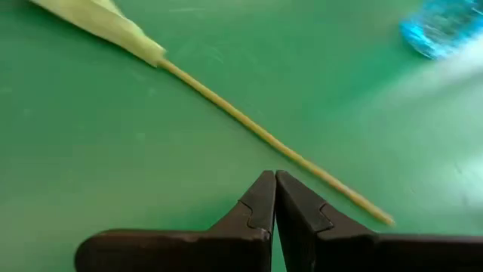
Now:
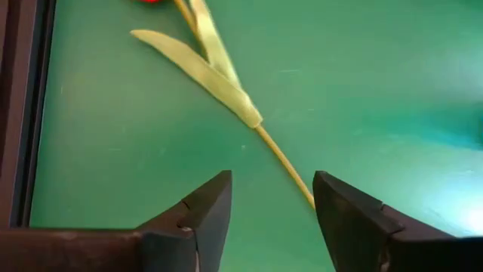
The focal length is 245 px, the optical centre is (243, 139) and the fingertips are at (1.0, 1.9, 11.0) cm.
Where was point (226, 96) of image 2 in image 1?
[102, 26]
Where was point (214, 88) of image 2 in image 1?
[85, 18]
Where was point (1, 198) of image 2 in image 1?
out of view
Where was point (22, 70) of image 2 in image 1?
out of view
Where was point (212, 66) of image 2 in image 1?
out of view
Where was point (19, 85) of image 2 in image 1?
out of view
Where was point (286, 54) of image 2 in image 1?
out of view
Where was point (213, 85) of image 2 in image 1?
[82, 14]
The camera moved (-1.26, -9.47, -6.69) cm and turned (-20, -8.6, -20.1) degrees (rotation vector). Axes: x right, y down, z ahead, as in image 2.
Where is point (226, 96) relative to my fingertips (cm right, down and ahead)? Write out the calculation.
Match in image 1: (102, 26)
Lens distortion: small
Without the rotation = (102, 26) rotated by (20, 8.6, 20.1) degrees = (186, -139)
Parallax in y = -139 - 96 = -235 px
Pixels from centre = -139 - 139 = -278 px
Depth = (focal length × move down - pixels from centre × move ahead) / parallax = (245 × (-9.47) - (-278) × (-6.69)) / (-235) = (-2320.15 - 1859.82) / (-235) = -4179.97 / (-235) = 17.8 cm
Right of the camera = (x - centre x) × depth / focal length = (226 - 243) × 17.8 / 245 = -1.2 cm
Down from the camera = (y - centre y) × depth / focal length = (96 - 139) × 17.8 / 245 = -3.1 cm
Offset = (right, down, depth) - fingertips = (-1.2, -3.1, 17.8) - (1.0, 1.9, 11.0) = (-2.2, -5.0, 6.8) cm
If I closed now, would that point be between the fingertips? no
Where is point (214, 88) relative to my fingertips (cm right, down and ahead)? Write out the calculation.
Match in image 1: (85, 18)
Lens distortion: small
Without the rotation = (85, 18) rotated by (20, 8.6, 20.1) degrees = (169, -158)
Parallax in y = -158 - 88 = -246 px
Pixels from centre = -158 - 139 = -297 px
Depth = (focal length × move down - pixels from centre × move ahead) / parallax = (245 × (-9.47) - (-297) × (-6.69)) / (-246) = (-2320.15 - 1986.93) / (-246) = -4307.08 / (-246) = 17.5 cm
Right of the camera = (x - centre x) × depth / focal length = (214 - 243) × 17.5 / 245 = -2.1 cm
Down from the camera = (y - centre y) × depth / focal length = (88 - 139) × 17.5 / 245 = -3.6 cm
Offset = (right, down, depth) - fingertips = (-2.1, -3.6, 17.5) - (1.0, 1.9, 11.0) = (-3.1, -5.5, 6.5) cm
If I closed now, would that point be between the fingertips? no
